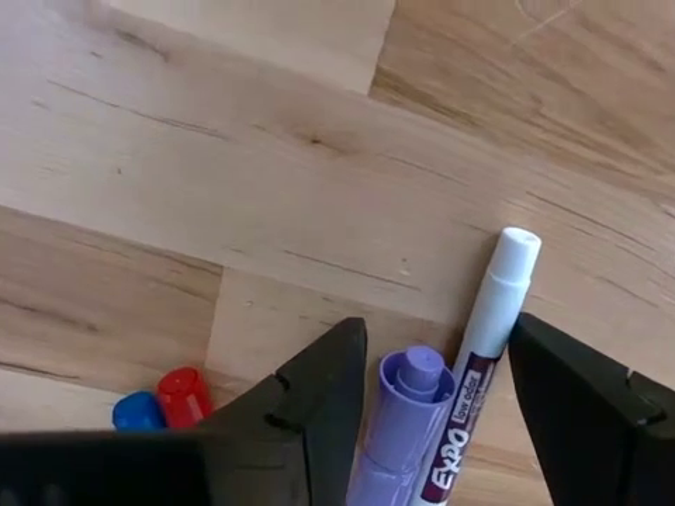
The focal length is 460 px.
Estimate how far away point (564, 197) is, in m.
0.10
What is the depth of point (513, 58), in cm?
8.7
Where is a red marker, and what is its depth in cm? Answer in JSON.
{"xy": [183, 392], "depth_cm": 10.4}
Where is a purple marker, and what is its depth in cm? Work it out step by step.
Position in the image: (414, 374)
Edge pixels: (370, 421), (430, 436)
Size in pixels = sqrt((430 - 370)^2 + (436 - 421)^2) = 62 px
Real size ≈ 1.4 cm
Distance from the camera = focal length * real size / size in pixels = 460 * 1.4 / 62 = 10.4 cm
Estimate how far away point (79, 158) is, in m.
0.09
